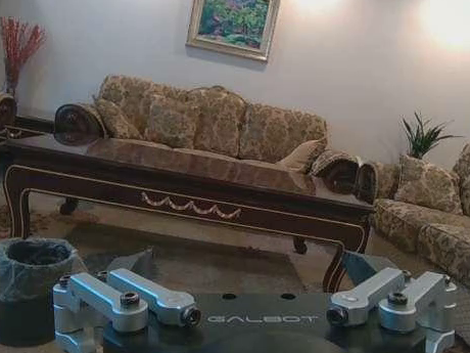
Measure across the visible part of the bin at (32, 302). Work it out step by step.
Actual size ≈ 33.8 cm
Opposite edges: (30, 345), (37, 239)
Size in the image = √((37 - 30)² + (345 - 239)²) = 106 px
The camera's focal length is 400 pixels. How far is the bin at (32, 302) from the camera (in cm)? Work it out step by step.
Depth = focal length · actual size / size in the image = 400 · 33.8 / 106 = 127.5 cm
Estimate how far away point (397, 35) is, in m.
3.865
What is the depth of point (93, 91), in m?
3.777
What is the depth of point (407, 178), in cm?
265.1
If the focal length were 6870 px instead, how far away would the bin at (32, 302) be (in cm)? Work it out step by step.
Depth = focal length · actual size / size in the image = 6870 · 33.8 / 106 = 2190.6 cm
